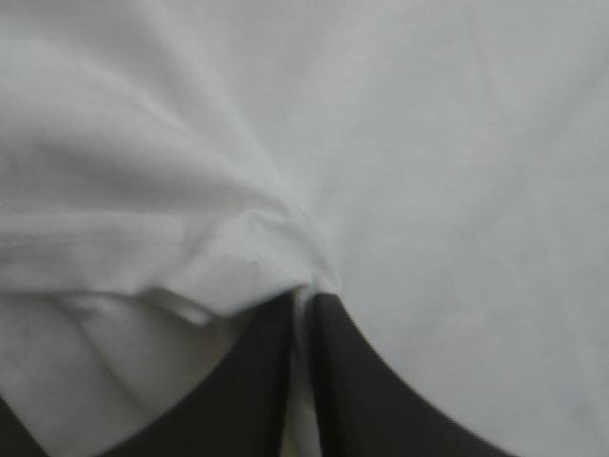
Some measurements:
The spot at pixel (x=446, y=83) is at a depth of 13.2cm.
The spot at pixel (x=521, y=361) is at a depth of 14.8cm.
The spot at pixel (x=106, y=176) is at a depth of 11.4cm.
The spot at pixel (x=502, y=295) is at a depth of 14.4cm.
The spot at pixel (x=331, y=407) is at a depth of 7.7cm.
The spot at pixel (x=377, y=169) is at a depth of 13.2cm.
The direct distance between the spot at pixel (x=331, y=407) and the spot at pixel (x=106, y=176) works out to 7.5cm.
The spot at pixel (x=440, y=337) has a depth from the camera of 14.3cm.
